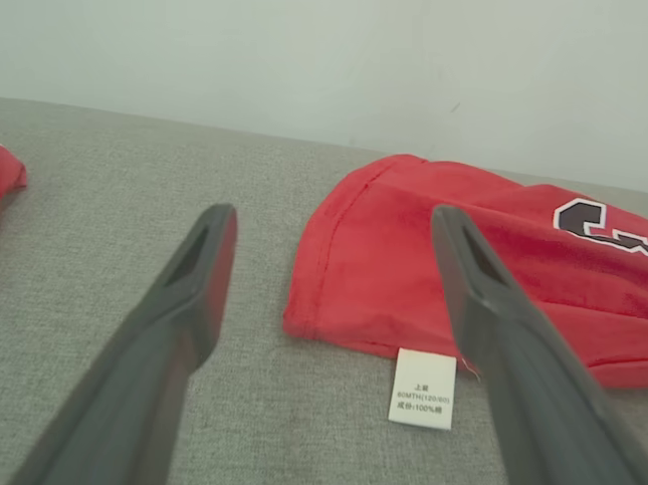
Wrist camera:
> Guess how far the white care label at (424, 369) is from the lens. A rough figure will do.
22 centimetres
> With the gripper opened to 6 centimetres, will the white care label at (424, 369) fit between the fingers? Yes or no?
yes
